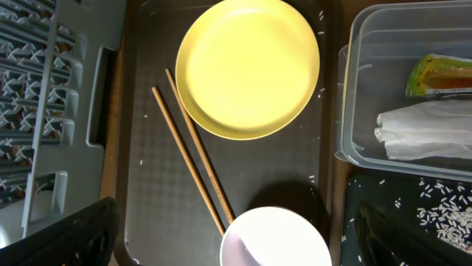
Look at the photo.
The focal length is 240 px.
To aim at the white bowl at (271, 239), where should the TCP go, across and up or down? That's 0.046m to the right and 0.175m down.
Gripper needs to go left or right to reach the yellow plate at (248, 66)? Right, no doubt.
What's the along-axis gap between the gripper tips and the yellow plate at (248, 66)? That'd be 0.253m.
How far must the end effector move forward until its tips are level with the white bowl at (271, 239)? Roughly 0.145m.
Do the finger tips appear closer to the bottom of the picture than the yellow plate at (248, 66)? Yes.
